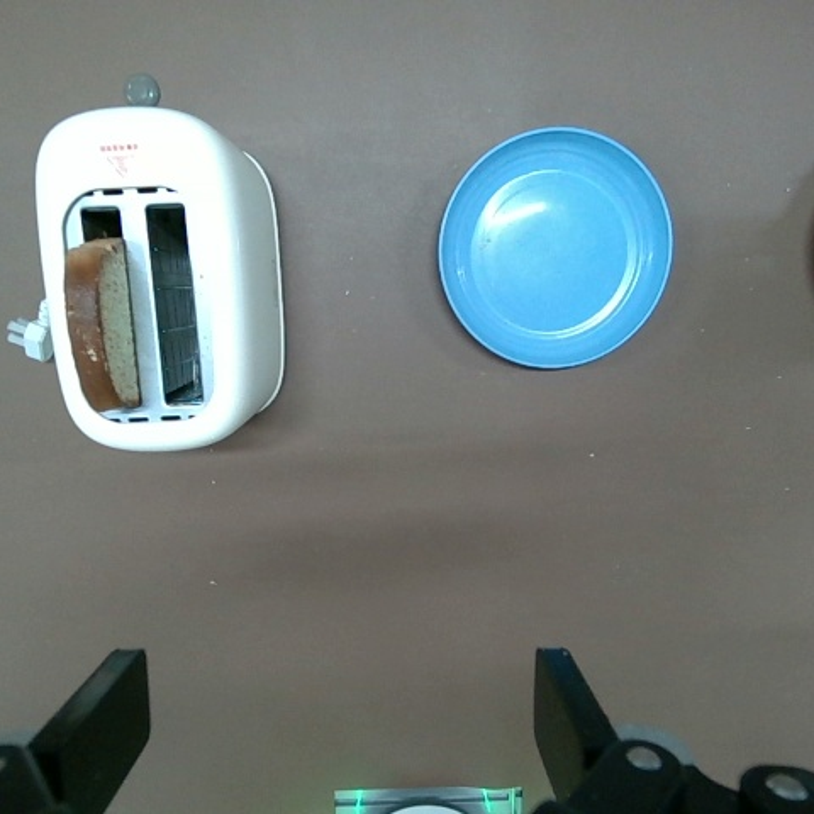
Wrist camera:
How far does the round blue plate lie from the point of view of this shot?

0.566 m.

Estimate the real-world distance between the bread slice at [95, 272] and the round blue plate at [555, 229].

0.375 m.

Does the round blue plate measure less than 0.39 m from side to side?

Yep.

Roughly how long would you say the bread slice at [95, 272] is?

0.099 m.

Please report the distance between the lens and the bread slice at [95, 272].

0.374 m.

